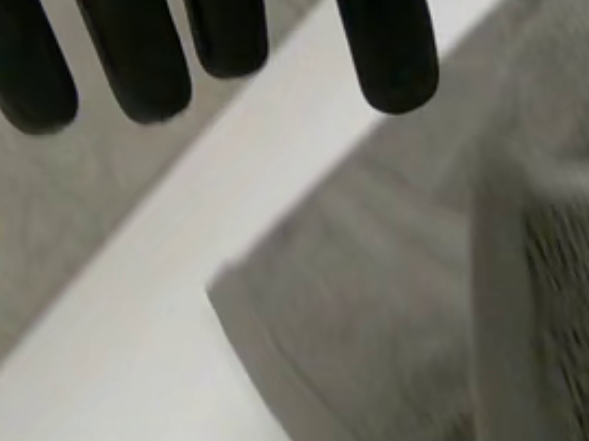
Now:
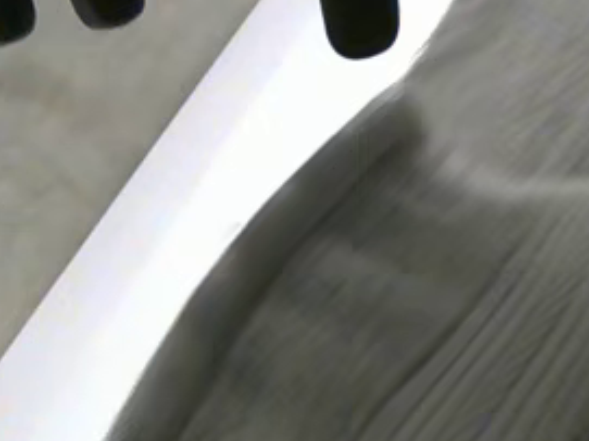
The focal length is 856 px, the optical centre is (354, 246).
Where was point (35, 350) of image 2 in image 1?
[230, 140]
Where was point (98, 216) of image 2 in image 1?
[297, 22]
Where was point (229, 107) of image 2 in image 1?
out of view
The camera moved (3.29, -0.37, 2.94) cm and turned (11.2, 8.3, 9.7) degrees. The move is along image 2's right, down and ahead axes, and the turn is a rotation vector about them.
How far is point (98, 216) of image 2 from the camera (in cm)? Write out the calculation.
Match in image 1: (297, 22)
Lens distortion: small
Corrected for the turn = (297, 22) rotated by (-11.2, -8.3, -9.7) degrees = (151, 214)
Disparity in x = 151 − 98 = 53 px
Pixels from centre = 151 − 354 = -203 px
Depth = (focal length × move right − pixels from centre × move ahead) ÷ disparity = (856 × 3.29 − (-203) × 2.94) ÷ 53 = (2816.24 − (-596.82)) ÷ 53 = 3413.06 ÷ 53 = 64.4 cm
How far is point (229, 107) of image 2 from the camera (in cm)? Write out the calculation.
Match in image 1: out of view, so can't triangulate
Depth ≈ 60.8 cm
